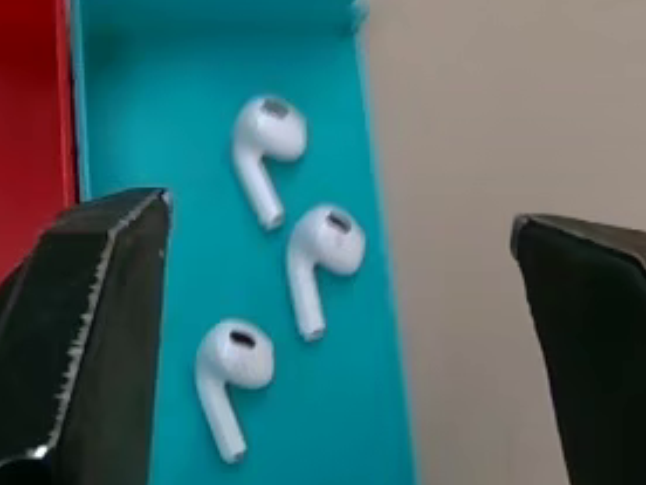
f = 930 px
the surface at (x=85, y=354) depth from viewpoint	6.6 centimetres.
farthest of the surface at (x=342, y=294) and the surface at (x=614, y=291)	The surface at (x=342, y=294).
lens-to-surface at (x=207, y=73) distance	22.0 centimetres.
viewer distance to the surface at (x=396, y=132)	23.2 centimetres.
the surface at (x=66, y=329) camera range	6.8 centimetres.
Distance (the surface at (x=342, y=294), the surface at (x=270, y=3))	7.0 centimetres.
the surface at (x=270, y=3) distance from viewpoint	21.2 centimetres.
